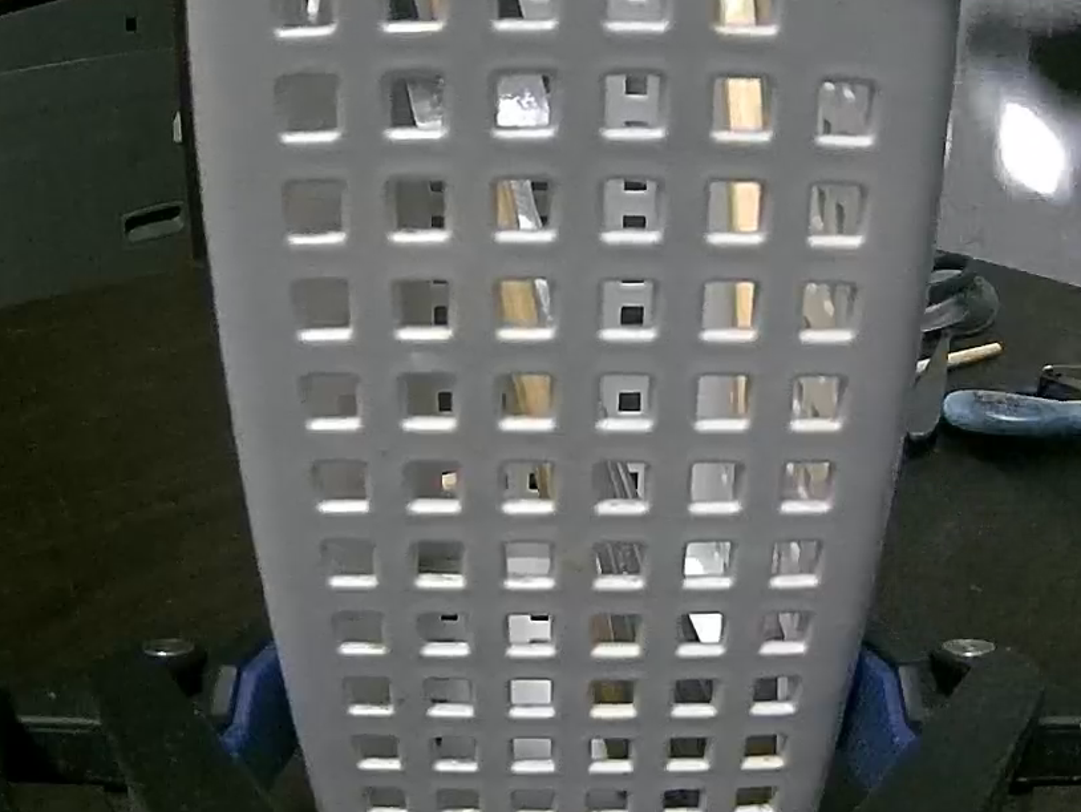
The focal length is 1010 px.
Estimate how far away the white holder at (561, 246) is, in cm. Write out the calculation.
Actual size ~ 5.5 cm
Edge pixels: (208, 238), (934, 235)
Size in the image = sqrt((934 - 208)**2 + (238 - 235)**2) = 726 px
Distance from the camera = focal length * actual size / size in the image = 1010 * 5.5 / 726 = 7.7 cm
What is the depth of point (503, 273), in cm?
7.4
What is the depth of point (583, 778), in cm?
9.3
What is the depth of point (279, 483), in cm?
8.0
